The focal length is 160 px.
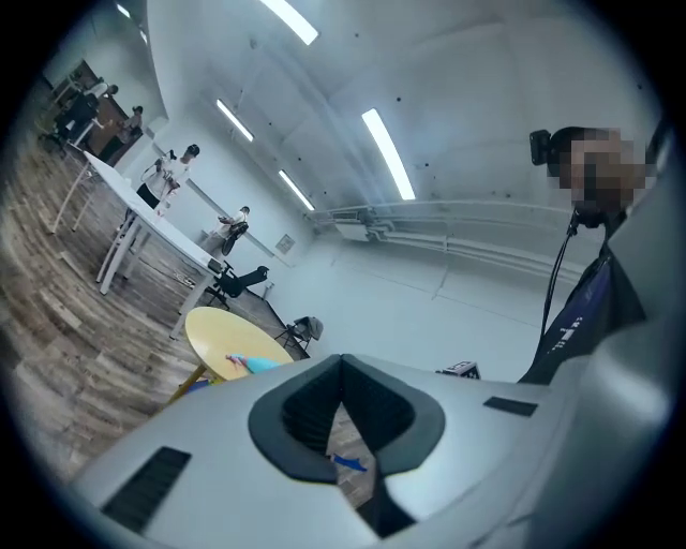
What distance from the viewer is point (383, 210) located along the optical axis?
3.734 meters

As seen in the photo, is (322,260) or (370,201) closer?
(370,201)

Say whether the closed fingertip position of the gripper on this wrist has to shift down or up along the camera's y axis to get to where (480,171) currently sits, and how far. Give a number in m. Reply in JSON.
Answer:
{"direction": "up", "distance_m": 1.700}

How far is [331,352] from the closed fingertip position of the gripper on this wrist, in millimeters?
3440

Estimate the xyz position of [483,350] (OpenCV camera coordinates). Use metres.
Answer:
(2.011, 1.121, 1.764)

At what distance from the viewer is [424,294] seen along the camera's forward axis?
277.4 cm

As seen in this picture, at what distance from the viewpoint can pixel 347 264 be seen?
14.420 ft

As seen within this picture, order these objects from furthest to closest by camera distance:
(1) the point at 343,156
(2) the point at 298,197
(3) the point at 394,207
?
(2) the point at 298,197, (3) the point at 394,207, (1) the point at 343,156

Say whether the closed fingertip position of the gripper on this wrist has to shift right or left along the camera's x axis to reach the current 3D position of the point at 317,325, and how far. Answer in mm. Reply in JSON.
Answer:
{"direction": "left", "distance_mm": 512}

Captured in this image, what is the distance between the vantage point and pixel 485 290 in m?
2.180

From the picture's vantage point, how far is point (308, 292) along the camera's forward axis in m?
4.646

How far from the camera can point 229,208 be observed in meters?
4.153

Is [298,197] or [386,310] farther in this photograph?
[298,197]

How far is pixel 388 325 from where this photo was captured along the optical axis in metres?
2.837

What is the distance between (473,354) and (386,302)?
1753mm

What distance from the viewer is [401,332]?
8.622 feet

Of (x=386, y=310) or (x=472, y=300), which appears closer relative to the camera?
(x=472, y=300)

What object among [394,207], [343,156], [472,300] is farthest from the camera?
[394,207]

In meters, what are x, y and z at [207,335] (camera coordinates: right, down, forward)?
(-0.602, 0.278, 0.565)

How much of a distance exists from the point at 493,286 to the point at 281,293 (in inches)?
225.94

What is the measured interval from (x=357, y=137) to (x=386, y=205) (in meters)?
1.431

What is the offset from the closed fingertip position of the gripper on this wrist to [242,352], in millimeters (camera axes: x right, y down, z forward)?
(-495, 333, 551)

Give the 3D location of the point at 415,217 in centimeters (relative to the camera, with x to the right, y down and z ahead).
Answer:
(148.6, -114.8, 311.7)

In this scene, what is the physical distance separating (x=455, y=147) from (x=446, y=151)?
161 millimetres

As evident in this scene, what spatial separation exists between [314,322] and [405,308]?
173.4cm

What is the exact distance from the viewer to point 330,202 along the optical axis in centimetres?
469.9

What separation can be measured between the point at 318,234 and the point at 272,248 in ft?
6.236
